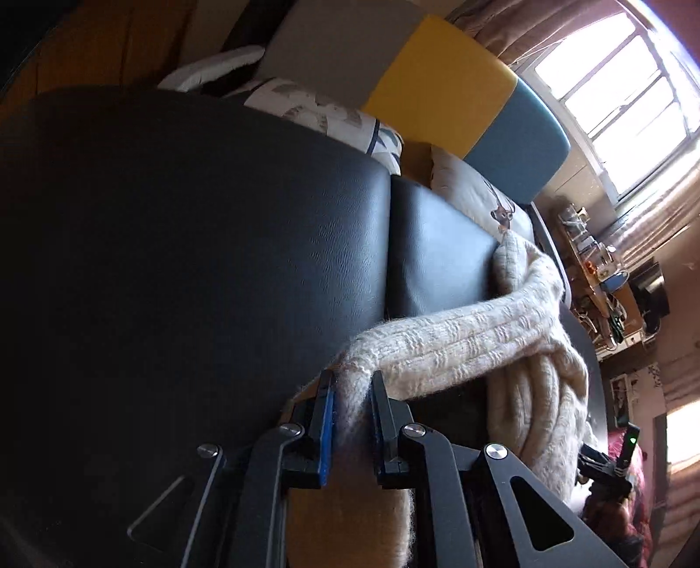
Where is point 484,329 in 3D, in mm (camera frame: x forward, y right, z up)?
(171, 95, -16)

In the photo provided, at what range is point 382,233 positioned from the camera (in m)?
0.262

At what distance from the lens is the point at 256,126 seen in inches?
10.09

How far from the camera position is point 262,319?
6.46 inches

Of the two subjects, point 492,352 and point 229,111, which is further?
point 229,111

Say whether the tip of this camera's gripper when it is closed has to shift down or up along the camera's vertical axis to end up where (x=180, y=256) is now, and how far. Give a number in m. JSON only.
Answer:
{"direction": "up", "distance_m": 0.068}

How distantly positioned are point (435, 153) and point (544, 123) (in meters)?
0.485

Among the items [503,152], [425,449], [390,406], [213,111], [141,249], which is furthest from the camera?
[503,152]

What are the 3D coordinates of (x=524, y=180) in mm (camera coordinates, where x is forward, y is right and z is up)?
(783, 670, 478)

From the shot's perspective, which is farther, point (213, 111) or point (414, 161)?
point (414, 161)

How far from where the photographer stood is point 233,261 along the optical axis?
171 millimetres

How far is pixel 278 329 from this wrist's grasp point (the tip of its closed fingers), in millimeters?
60

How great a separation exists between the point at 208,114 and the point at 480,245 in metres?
0.413

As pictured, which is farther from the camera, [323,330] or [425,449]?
[323,330]

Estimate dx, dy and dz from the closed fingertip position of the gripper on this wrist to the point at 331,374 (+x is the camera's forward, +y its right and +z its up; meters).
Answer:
(-0.008, -0.008, 0.003)

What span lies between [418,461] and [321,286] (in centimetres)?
14.7

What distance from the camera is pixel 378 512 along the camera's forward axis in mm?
88

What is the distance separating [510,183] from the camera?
79.8 cm

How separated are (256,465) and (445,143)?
3.082 ft

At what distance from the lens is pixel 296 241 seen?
20.5 centimetres

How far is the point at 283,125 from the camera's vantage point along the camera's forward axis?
28.1 centimetres

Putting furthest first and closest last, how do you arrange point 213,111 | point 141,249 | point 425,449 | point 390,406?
point 213,111
point 141,249
point 390,406
point 425,449

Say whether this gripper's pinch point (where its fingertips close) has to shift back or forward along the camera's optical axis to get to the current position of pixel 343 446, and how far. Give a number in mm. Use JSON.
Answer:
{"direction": "back", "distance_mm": 30}

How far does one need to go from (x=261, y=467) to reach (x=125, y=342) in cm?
12.0

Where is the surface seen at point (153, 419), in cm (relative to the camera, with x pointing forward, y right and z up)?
(10.7, -10.5, -6.1)

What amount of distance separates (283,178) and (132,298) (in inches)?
6.77

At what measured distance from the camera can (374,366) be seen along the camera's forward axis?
0.420ft
